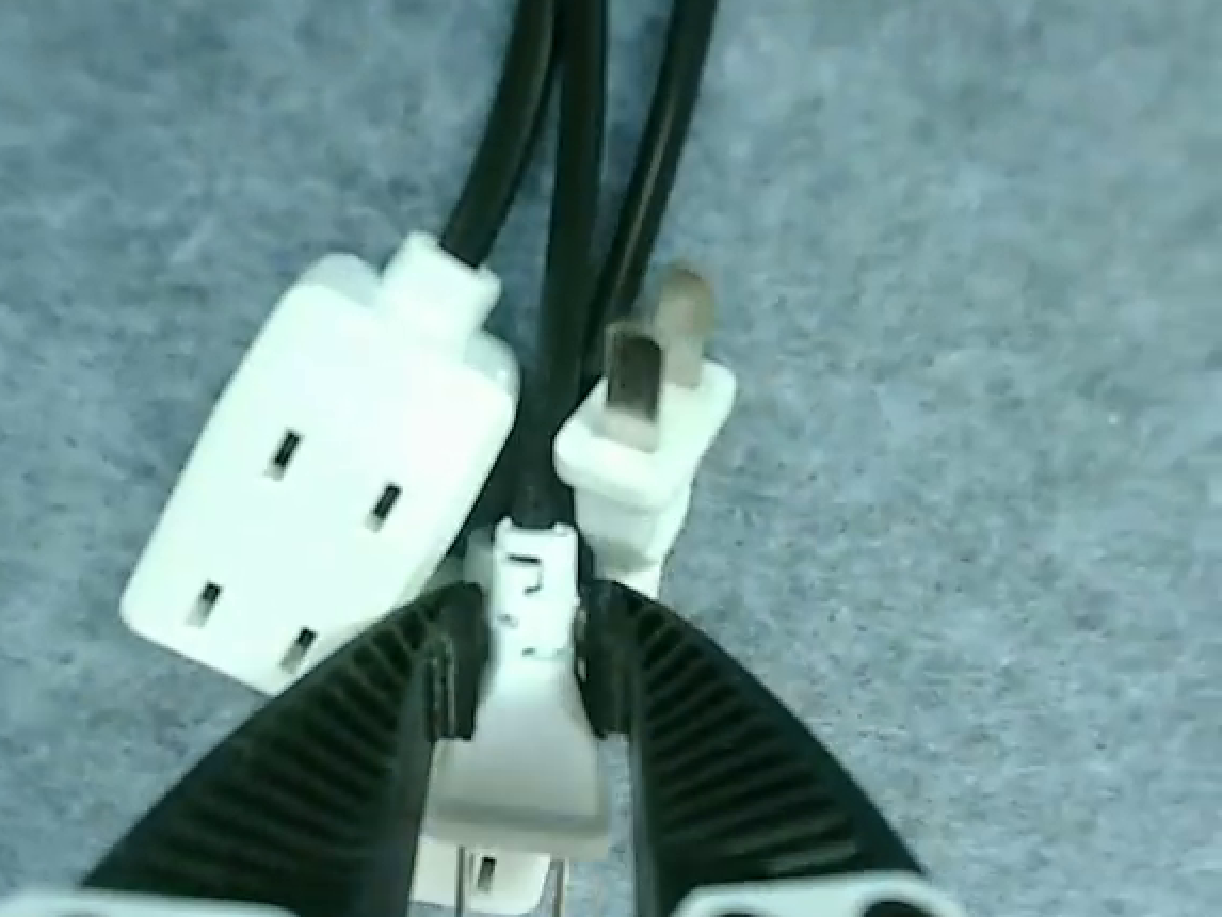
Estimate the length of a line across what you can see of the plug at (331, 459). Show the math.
Actual span ≈ 3.0 cm
Edges: (219, 403), (461, 524)
Span in the image = √((461 - 219)² + (524 - 403)²) = 271 px
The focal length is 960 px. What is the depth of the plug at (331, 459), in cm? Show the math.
Distance = focal length × actual span / span in the image = 960 × 3.0 / 271 = 10.6 cm
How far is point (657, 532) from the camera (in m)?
0.113
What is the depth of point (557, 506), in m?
0.113
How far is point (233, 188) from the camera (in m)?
0.111
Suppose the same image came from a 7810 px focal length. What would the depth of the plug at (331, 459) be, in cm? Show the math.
Distance = focal length × actual span / span in the image = 7810 × 3.0 / 271 = 86.5 cm
